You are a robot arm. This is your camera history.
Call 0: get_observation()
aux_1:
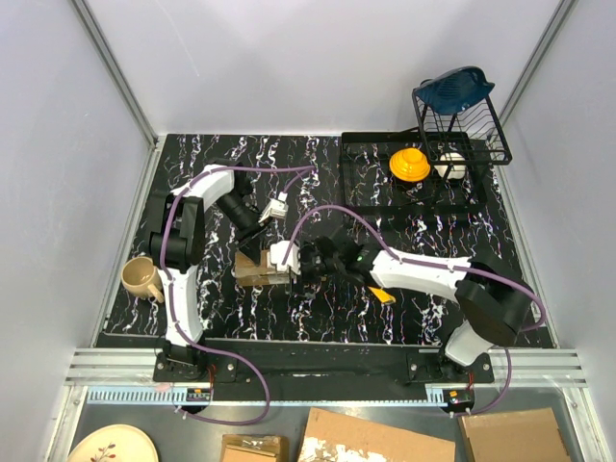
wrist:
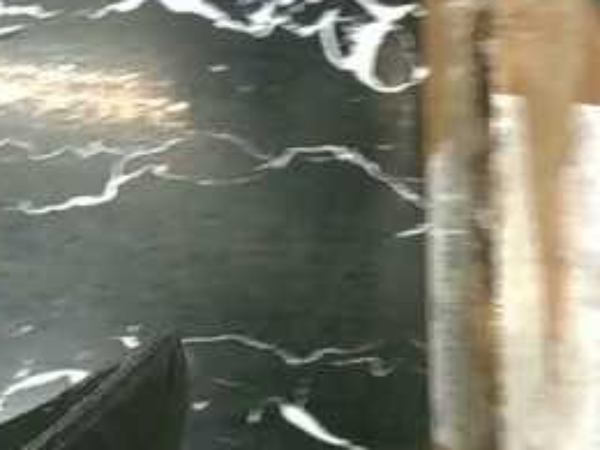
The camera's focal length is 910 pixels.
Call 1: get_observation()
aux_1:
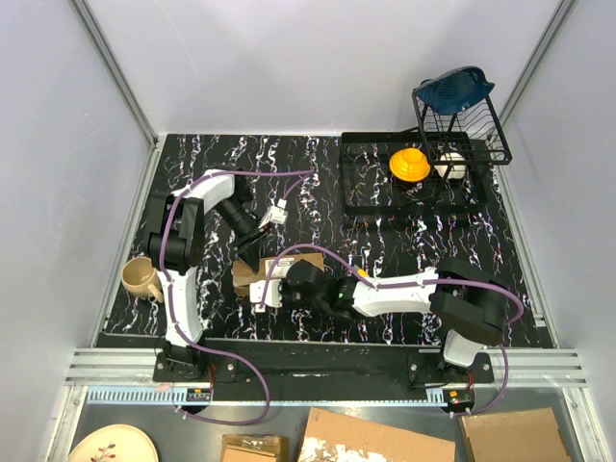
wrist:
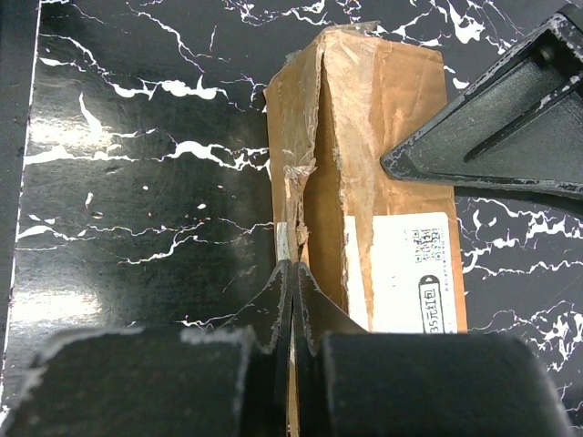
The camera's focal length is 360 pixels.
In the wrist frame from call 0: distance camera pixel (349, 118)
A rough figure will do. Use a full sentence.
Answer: Pixel (349, 118) is at a depth of 251 mm.
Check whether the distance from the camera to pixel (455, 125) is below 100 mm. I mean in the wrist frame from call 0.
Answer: no
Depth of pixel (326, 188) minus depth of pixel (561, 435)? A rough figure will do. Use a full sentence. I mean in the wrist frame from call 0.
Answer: From the viewpoint, pixel (326, 188) is farther than pixel (561, 435) by approximately 78 mm.
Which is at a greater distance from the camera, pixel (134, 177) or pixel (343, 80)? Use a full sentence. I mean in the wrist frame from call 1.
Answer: Seen from the camera, of pixel (134, 177) and pixel (343, 80) the further one is pixel (134, 177).
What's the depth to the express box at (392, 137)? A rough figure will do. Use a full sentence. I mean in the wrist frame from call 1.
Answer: The distance between the lens and the express box at (392, 137) is 169 mm.
